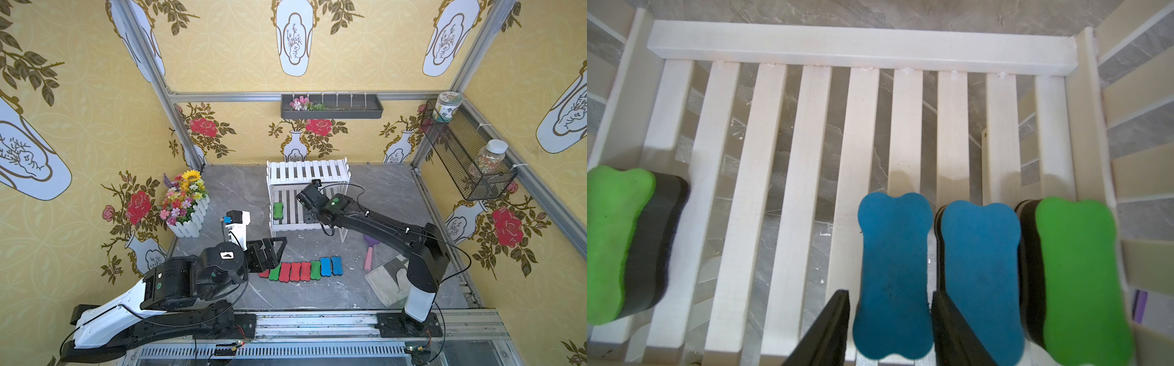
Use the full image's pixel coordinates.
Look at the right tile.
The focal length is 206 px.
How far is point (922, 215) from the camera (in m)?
0.102
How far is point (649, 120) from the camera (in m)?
0.135
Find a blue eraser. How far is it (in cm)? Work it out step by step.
Location: (893, 254)
Endpoints: (861, 276), (927, 276)
Span in the image = 927 - 861 = 66 px
Real span ≈ 3.0 cm
Distance = focal length * real span / span in the image = 206 * 3.0 / 66 = 9.4 cm
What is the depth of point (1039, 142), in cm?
13.0
